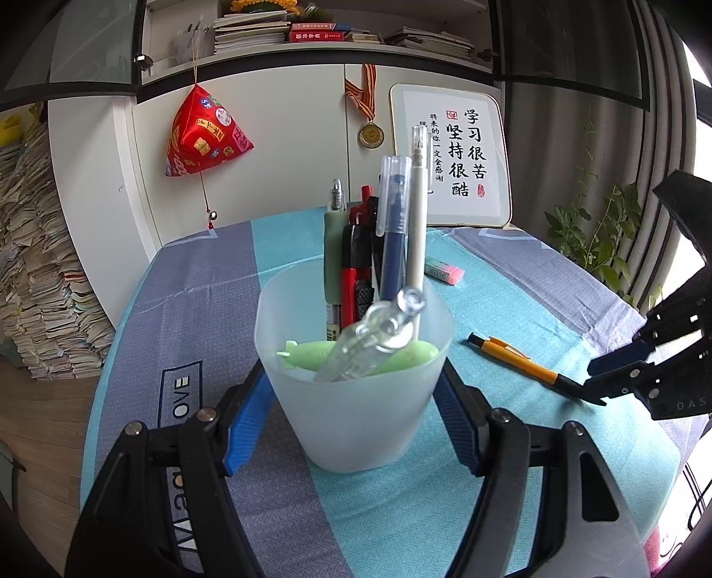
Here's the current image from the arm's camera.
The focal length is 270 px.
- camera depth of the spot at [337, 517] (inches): 4.0
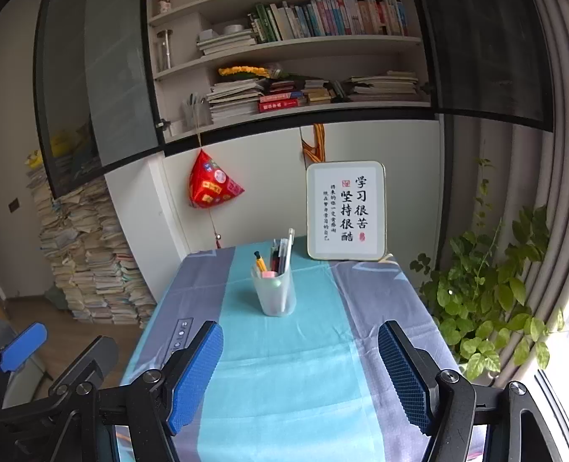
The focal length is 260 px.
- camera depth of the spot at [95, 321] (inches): 51.7
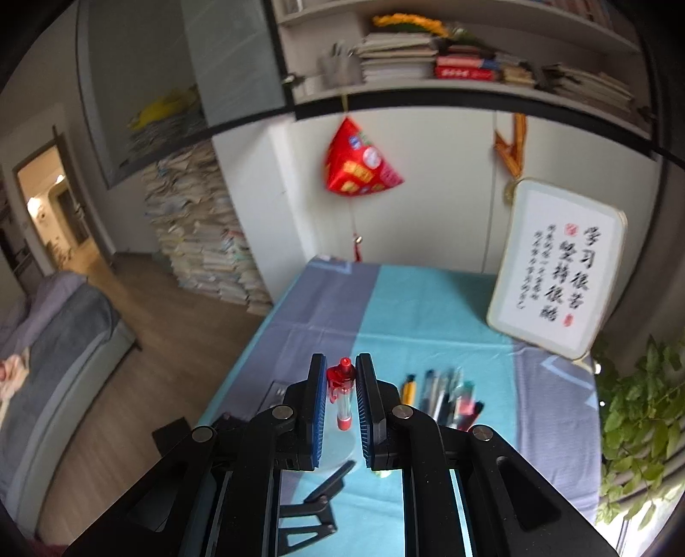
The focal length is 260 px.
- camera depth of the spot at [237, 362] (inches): 16.2
